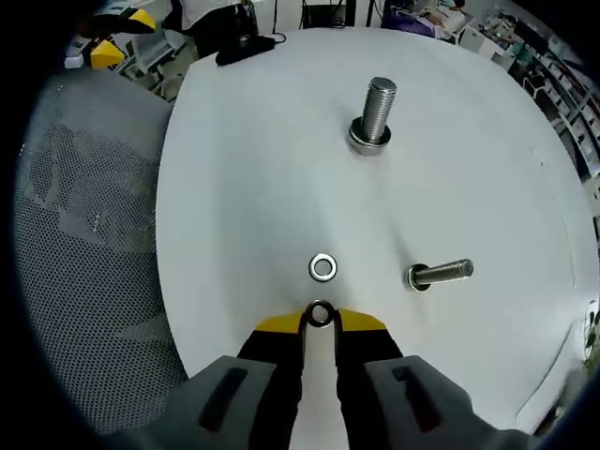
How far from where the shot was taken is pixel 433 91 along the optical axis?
7.76 inches

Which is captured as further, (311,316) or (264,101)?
(264,101)

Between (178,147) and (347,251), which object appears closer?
(347,251)

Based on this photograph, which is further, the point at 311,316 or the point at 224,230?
the point at 224,230

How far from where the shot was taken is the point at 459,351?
0.104 meters

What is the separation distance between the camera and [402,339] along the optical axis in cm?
11.3

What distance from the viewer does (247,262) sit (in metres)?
0.135

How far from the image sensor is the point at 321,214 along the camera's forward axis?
14.4 centimetres

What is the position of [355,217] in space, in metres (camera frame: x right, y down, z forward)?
(0.031, -0.005, 0.143)

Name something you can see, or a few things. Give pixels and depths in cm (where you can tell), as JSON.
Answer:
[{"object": "white table", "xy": [233, 169], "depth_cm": 16.1}, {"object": "grey mesh chair", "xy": [83, 233]}, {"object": "thinner bolt", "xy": [440, 274], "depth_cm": 9.2}, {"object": "thick threaded stud", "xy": [373, 113], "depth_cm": 12.2}, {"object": "small steel washer", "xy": [321, 314], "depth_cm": 12.1}]

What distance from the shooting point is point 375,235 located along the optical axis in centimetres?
13.8

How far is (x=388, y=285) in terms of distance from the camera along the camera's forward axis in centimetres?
12.6

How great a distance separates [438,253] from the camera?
131 millimetres

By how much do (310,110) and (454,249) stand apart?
0.618 ft

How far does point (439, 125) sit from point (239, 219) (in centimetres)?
23.2

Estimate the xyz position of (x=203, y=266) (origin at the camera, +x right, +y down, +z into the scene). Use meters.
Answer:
(-0.086, 0.033, 0.135)

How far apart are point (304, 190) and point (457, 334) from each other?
6.84 inches

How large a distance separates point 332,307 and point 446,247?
4.02 inches
